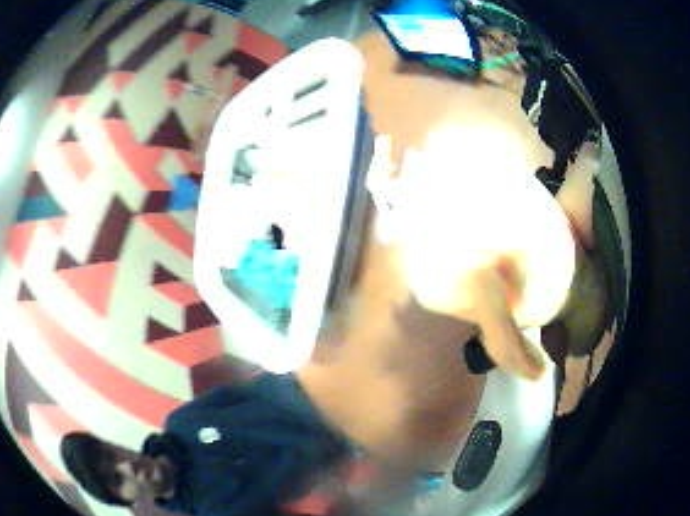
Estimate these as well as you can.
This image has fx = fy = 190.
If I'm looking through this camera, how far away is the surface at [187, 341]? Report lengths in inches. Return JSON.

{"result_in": 37.4}

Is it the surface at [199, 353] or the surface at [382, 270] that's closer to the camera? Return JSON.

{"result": "surface at [382, 270]"}

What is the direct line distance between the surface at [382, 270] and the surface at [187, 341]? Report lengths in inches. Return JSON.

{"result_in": 56.6}

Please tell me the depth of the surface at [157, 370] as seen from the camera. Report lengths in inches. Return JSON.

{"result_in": 26.0}

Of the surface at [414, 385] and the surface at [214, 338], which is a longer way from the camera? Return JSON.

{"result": "surface at [214, 338]"}

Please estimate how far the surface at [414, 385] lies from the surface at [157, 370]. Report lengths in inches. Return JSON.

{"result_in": 53.5}

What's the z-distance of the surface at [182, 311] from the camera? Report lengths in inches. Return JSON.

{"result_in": 42.4}

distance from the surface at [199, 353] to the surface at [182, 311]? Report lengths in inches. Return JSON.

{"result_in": 14.8}

